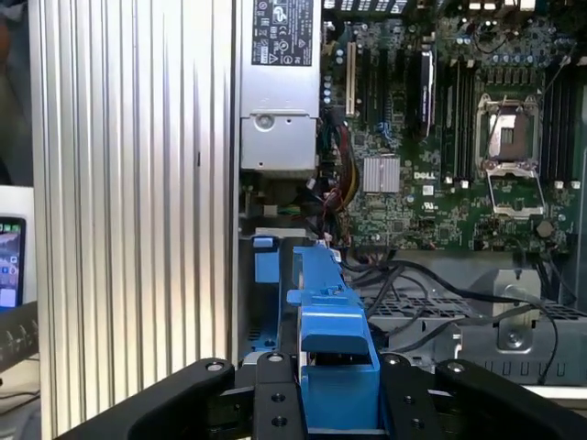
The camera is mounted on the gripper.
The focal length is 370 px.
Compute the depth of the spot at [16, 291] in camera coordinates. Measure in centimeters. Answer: 61.6 centimeters.
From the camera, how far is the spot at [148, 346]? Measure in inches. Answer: It's about 19.8 inches away.
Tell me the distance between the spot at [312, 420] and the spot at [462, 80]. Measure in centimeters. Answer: About 45.9 centimeters.
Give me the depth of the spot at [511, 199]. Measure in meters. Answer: The depth is 0.458 meters.
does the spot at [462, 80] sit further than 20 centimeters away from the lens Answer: Yes
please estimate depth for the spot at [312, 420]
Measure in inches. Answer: Approximately 4.3 inches.
